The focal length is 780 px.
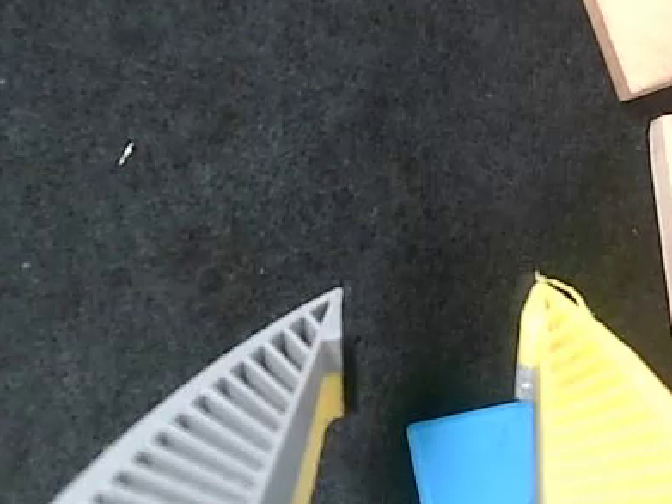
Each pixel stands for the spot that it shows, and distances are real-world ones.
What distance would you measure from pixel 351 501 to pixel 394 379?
0.023m

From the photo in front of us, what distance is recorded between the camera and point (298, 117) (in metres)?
0.151

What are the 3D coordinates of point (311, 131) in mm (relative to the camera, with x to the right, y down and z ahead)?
(-5, -23, 151)

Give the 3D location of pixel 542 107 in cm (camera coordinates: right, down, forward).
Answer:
(4.0, -2.8, 14.8)

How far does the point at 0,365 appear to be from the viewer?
15.2 centimetres

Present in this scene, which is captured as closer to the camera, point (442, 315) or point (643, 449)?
point (643, 449)

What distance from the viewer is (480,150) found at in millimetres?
148

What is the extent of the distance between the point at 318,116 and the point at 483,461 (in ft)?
0.231

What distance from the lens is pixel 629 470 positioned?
9.5cm

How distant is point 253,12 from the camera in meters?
0.153

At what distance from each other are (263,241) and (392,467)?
4.8cm

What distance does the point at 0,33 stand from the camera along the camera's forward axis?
0.156 metres

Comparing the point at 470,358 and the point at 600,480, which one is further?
the point at 470,358

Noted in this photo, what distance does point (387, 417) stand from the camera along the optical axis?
14.6 centimetres

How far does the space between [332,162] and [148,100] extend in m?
0.038

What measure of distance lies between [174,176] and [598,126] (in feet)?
0.270

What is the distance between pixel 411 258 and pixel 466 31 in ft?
0.151

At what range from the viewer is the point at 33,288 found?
153mm

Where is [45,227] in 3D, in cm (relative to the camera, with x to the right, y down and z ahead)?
(-5.5, -0.5, 15.3)

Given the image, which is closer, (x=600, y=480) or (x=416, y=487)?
(x=600, y=480)

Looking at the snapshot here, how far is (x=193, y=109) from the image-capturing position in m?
0.153
